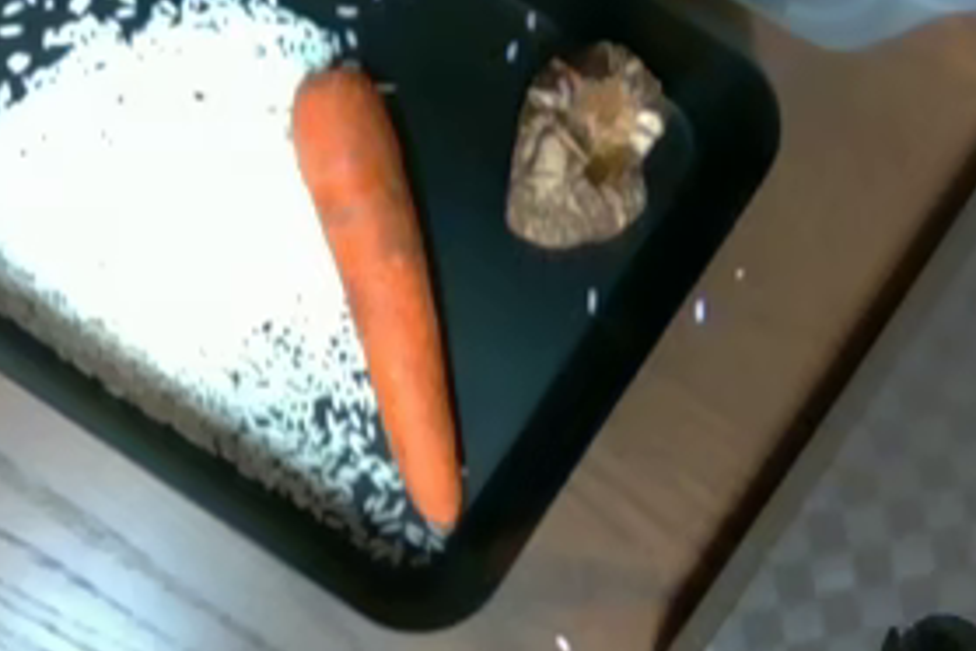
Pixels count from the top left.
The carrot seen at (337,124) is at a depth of 0.325 m.
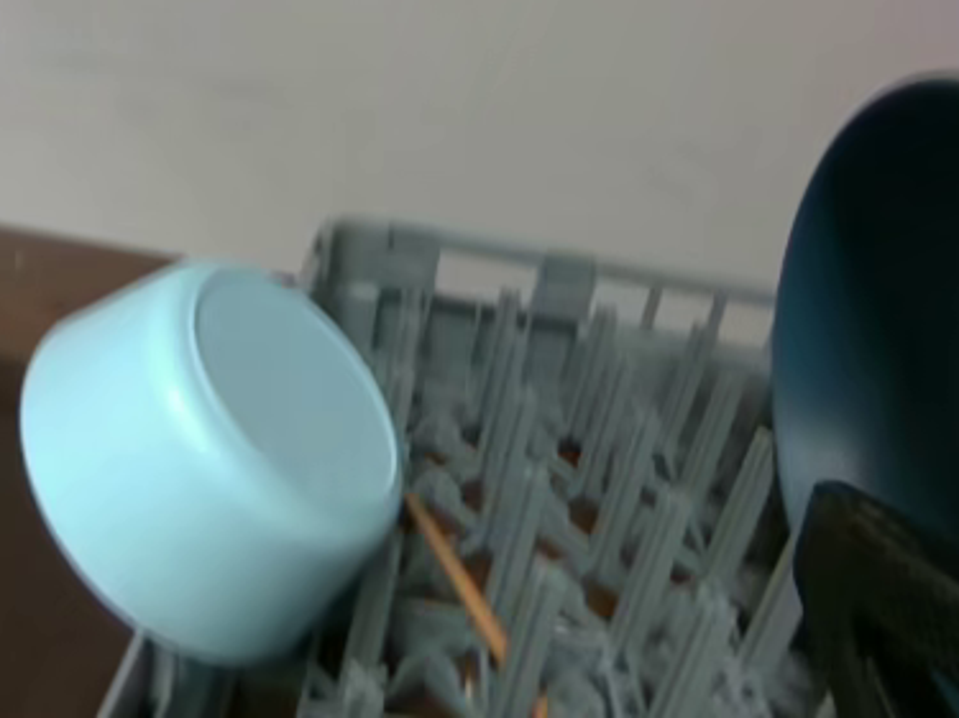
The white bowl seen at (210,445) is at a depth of 0.198 m.
